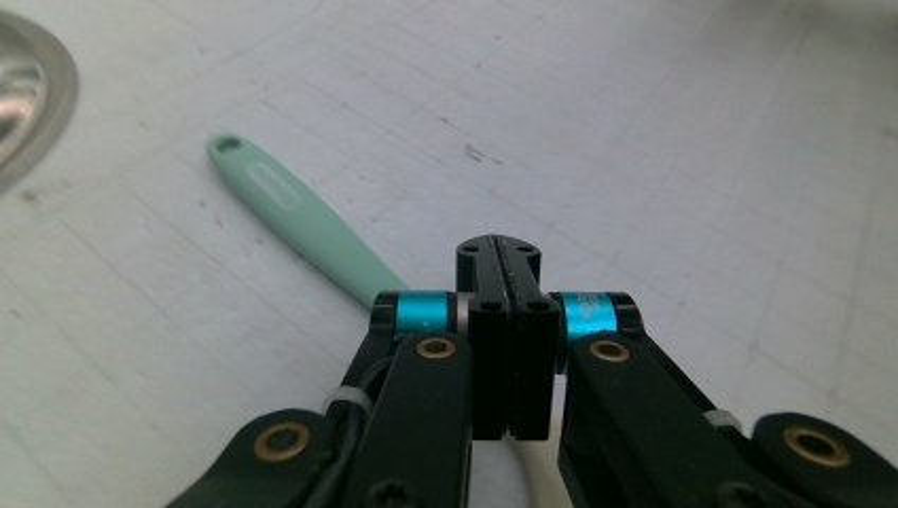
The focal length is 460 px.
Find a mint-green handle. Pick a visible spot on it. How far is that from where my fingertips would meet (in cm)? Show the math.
Where the fingertips would meet: pixel (488, 284), depth ≈ 11.4 cm
Mint-green handle: pixel (291, 208), depth ≈ 14.5 cm
Forward = object depth − fingertip depth = 14.5 − 11.4 = 3.1 cm
Right of the fingertips ≈ -6.0 cm
Down from the fingertips ≈ -2.2 cm
Distance = √(forward² + right² + down²) = √(3.1² + (-6.0)² + (-2.2)²) = 7.1 cm
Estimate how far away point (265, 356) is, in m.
0.123
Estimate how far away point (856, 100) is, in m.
0.225
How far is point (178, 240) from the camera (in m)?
0.140
